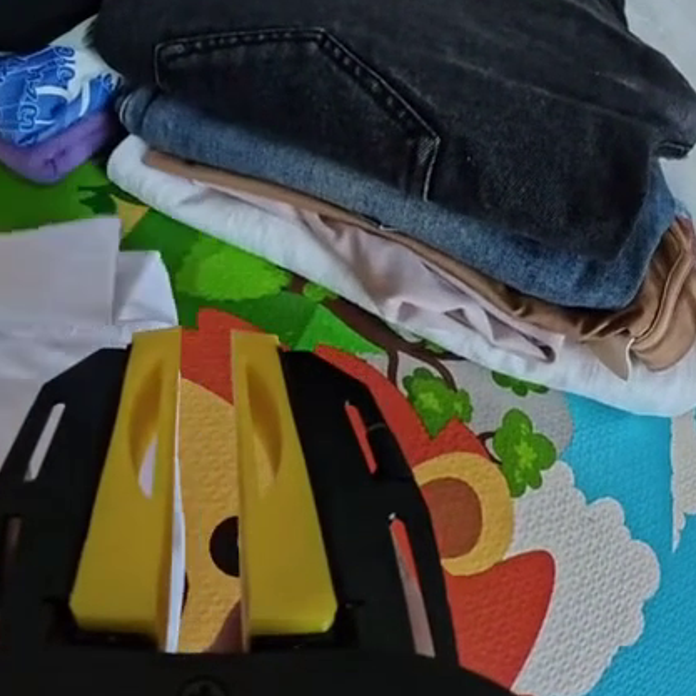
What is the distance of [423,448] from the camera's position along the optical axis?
1.004ft

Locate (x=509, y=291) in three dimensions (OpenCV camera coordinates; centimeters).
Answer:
(11.0, -3.7, 31.4)

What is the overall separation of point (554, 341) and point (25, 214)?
425mm

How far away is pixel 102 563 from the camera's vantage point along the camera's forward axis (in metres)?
0.058

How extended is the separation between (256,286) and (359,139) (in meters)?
0.143

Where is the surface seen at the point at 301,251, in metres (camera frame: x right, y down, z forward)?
(-0.032, -0.070, 0.335)

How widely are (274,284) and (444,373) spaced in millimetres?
141

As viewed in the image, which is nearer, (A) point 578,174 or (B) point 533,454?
(A) point 578,174

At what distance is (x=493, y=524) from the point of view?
288mm

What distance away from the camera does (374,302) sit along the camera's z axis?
31.1 centimetres

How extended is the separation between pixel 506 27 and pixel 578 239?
0.164 meters

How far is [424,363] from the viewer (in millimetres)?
345

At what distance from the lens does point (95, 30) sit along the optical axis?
0.857ft

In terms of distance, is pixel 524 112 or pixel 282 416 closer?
pixel 282 416

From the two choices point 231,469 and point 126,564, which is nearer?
point 126,564

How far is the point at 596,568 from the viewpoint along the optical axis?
0.288m

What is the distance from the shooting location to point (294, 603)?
62mm

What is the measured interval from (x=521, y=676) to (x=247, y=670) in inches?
10.80

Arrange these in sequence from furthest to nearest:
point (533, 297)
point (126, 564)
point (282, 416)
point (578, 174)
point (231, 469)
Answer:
point (533, 297) → point (231, 469) → point (578, 174) → point (282, 416) → point (126, 564)

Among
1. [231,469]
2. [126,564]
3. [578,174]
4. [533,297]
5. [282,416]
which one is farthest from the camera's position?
[533,297]

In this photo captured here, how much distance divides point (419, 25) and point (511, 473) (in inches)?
11.35

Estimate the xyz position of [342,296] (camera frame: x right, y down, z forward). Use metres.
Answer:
(-0.003, -0.038, 0.348)

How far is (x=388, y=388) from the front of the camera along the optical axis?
0.324 m
